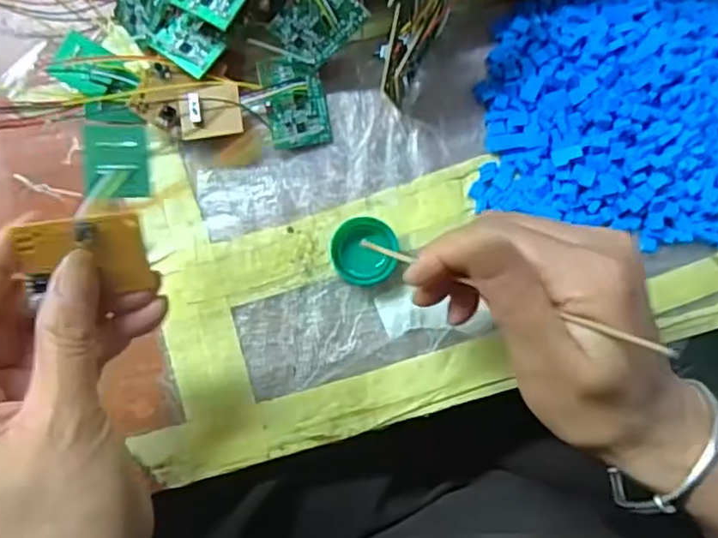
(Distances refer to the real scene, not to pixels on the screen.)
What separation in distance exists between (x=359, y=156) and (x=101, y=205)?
5.42 inches

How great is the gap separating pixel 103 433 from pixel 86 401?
1.2 cm

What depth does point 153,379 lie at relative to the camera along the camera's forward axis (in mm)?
315

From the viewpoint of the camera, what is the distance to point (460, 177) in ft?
1.09

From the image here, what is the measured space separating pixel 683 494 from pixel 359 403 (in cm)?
14.2

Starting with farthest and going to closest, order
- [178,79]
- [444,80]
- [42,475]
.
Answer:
1. [444,80]
2. [178,79]
3. [42,475]

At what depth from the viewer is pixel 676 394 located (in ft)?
0.80

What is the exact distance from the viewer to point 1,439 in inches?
7.92

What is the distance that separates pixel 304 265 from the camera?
321 mm

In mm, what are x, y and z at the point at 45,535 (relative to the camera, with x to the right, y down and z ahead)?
(-98, 83, 200)

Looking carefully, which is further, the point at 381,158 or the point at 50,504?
the point at 381,158

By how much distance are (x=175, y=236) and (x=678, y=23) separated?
0.28 meters

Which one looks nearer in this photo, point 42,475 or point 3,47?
point 42,475

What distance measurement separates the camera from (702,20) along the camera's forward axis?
33.9cm

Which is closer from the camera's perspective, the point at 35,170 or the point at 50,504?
the point at 50,504

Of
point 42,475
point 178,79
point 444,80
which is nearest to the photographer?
point 42,475

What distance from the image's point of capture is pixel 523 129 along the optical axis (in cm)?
32.9

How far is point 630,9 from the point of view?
32.9 cm

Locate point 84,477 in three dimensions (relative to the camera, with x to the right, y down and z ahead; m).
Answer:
(-0.088, 0.067, 0.205)

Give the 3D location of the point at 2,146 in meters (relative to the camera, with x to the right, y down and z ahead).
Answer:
(-0.179, -0.061, 0.321)

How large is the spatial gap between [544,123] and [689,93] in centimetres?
7.2

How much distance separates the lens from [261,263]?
0.32 metres
